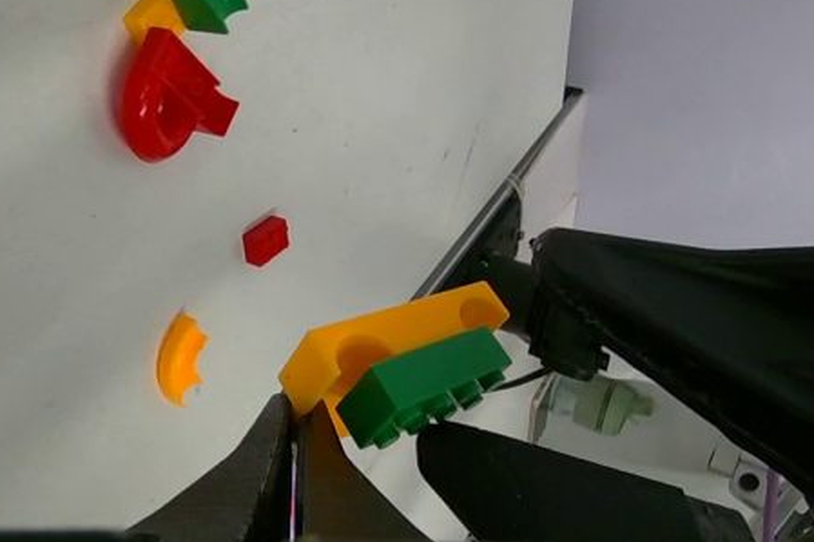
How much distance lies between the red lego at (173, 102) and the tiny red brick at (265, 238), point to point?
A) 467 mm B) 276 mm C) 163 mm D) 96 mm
D
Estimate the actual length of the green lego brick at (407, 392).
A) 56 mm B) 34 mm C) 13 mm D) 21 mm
B
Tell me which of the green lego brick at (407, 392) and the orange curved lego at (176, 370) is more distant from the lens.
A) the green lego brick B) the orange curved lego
B
